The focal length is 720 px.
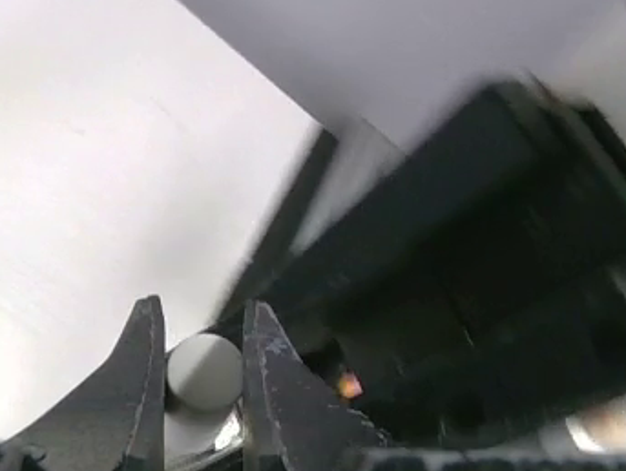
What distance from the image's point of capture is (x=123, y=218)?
0.569 m

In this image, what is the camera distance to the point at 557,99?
0.543 ft

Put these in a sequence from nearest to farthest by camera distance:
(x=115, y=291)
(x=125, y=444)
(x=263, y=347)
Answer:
(x=125, y=444) < (x=263, y=347) < (x=115, y=291)

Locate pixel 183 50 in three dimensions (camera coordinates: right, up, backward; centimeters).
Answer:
(-12.8, 18.3, -69.5)

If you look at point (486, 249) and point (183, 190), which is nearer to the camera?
point (486, 249)

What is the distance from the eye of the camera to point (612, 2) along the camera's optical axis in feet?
2.141

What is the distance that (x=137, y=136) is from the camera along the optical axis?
0.615m

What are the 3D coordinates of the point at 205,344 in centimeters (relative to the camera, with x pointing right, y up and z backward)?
(-2.2, -2.2, -14.4)

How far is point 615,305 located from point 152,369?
89mm

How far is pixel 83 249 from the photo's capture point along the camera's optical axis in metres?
0.533

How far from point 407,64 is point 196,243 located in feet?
1.013

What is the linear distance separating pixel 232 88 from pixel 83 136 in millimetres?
188

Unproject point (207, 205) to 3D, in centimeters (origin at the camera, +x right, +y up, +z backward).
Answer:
(-9.5, 2.7, -63.1)

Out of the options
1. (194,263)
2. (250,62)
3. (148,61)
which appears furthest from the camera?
(250,62)

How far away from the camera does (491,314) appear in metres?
0.167

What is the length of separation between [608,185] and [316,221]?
21.97 inches

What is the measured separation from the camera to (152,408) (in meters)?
0.090

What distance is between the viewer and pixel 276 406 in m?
0.090

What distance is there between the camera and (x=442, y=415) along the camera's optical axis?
158mm

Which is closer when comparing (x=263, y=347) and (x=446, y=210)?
(x=263, y=347)

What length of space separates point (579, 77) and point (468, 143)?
31 millimetres

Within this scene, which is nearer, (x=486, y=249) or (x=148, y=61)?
(x=486, y=249)
